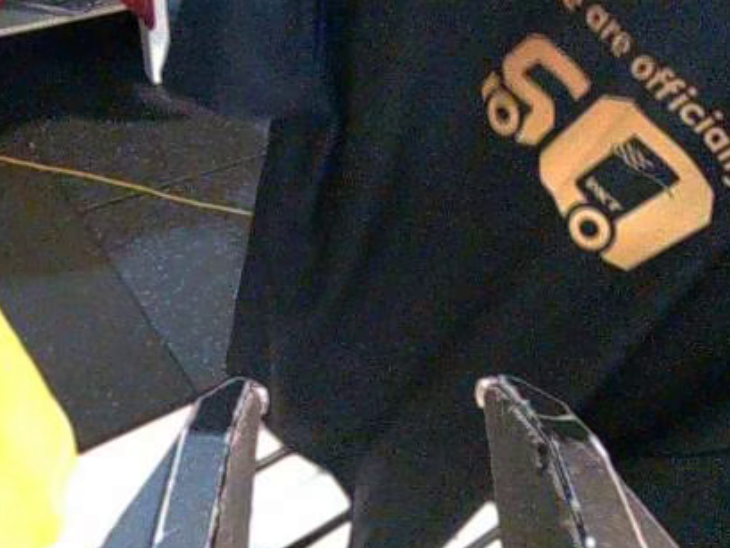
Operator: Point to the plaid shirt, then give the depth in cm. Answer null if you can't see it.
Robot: null
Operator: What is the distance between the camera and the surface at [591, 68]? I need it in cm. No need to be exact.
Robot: 31
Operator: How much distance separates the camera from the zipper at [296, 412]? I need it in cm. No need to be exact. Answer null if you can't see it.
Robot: null
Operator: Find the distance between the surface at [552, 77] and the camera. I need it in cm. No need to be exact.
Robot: 32
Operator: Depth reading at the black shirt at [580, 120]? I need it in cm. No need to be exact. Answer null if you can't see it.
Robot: 32
